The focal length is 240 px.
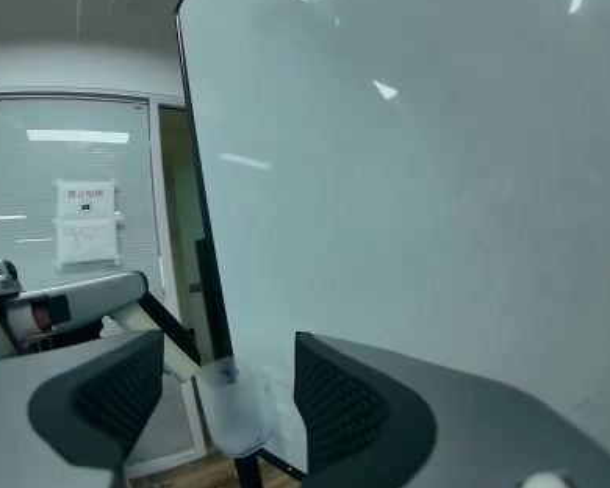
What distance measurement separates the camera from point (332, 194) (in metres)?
0.193

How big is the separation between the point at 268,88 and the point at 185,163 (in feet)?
4.557

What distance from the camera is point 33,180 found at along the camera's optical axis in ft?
2.163

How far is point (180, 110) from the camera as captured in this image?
137.7cm

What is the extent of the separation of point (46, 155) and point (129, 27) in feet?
4.571

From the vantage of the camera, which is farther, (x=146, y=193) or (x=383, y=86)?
(x=146, y=193)

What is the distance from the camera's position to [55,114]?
0.746 metres

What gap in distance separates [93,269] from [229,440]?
3.759 feet

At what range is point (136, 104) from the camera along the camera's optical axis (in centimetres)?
113.1

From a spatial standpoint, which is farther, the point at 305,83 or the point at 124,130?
the point at 124,130

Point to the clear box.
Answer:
(235, 409)

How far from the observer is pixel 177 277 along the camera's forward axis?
119.0 centimetres

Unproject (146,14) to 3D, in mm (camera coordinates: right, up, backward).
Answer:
(-1233, 2068, -1213)

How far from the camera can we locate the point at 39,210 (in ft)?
2.233

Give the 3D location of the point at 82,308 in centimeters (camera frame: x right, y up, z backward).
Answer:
(-14.9, -5.1, -11.4)

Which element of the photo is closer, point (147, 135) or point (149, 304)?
point (149, 304)

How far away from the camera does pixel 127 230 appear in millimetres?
1008

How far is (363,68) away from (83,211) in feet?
4.390
